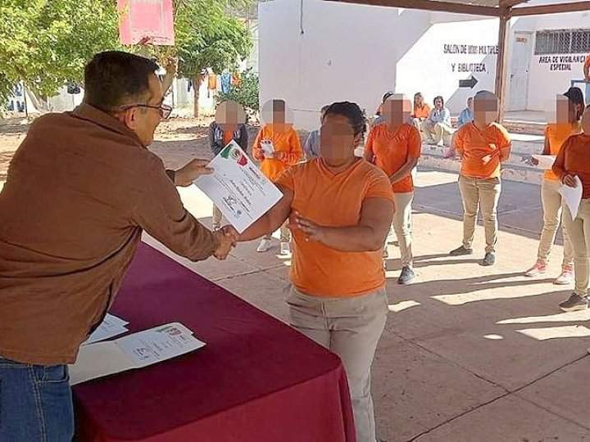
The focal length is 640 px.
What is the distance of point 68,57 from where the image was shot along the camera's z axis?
10332 millimetres

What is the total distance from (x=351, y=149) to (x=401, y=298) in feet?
9.72

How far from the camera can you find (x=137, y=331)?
239cm

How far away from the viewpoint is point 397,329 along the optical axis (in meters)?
4.66

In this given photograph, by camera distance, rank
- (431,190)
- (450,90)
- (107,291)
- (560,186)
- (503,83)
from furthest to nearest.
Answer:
(450,90) > (431,190) > (503,83) > (560,186) > (107,291)

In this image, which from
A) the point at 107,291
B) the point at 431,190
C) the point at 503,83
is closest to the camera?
the point at 107,291

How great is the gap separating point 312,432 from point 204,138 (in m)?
16.9

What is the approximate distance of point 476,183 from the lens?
5981 millimetres

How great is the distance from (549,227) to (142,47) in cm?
923

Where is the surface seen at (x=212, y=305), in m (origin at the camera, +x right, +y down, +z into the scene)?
(-0.33, 0.34, 2.60)

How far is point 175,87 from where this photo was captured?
2833cm

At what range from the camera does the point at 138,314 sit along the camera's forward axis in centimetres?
256

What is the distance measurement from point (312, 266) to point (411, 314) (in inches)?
98.9

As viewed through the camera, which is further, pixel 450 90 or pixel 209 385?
pixel 450 90

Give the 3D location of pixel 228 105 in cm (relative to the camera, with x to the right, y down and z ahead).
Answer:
(-60, -103, 575)

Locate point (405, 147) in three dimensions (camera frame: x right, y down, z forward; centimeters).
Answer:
(94, -63, 548)

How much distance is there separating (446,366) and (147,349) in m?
2.42

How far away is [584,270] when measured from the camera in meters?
4.88

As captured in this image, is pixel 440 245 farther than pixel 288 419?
Yes

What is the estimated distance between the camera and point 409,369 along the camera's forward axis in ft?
13.1

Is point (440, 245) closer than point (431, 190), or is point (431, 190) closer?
point (440, 245)

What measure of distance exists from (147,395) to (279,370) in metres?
0.41

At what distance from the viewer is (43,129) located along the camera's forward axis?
165 centimetres
